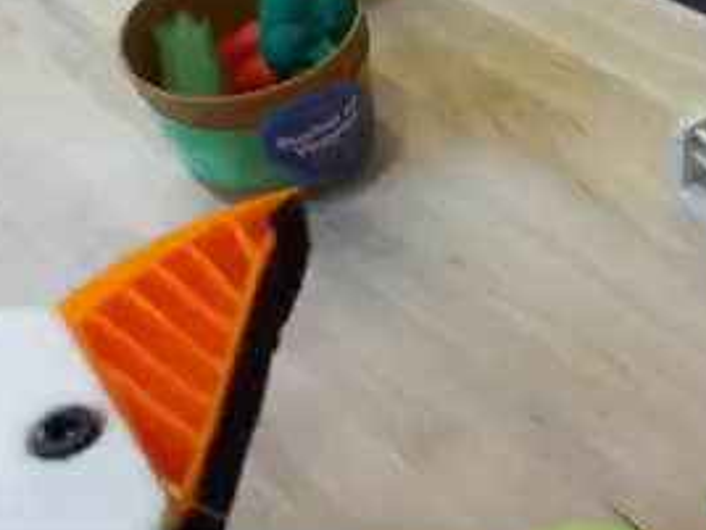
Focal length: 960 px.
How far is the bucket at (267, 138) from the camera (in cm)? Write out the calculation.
Actual size ≈ 13.0 cm
Edge pixels: (129, 78), (363, 61)
Size in the image = √((363 - 129)² + (78 - 61)²) = 235 px
Depth = focal length × actual size / size in the image = 960 × 13.0 / 235 = 53.1 cm
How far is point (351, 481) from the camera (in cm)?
44.8
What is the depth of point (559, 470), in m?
0.442
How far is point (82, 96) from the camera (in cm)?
65.7
